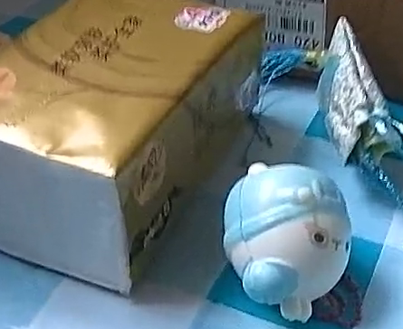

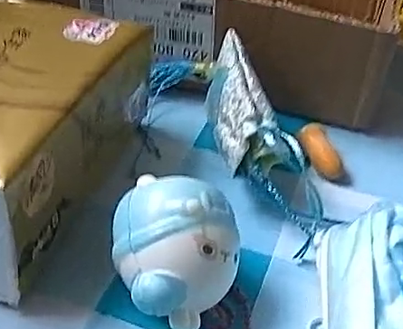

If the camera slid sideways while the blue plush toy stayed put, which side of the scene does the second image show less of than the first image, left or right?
Left
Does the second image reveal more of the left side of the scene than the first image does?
No
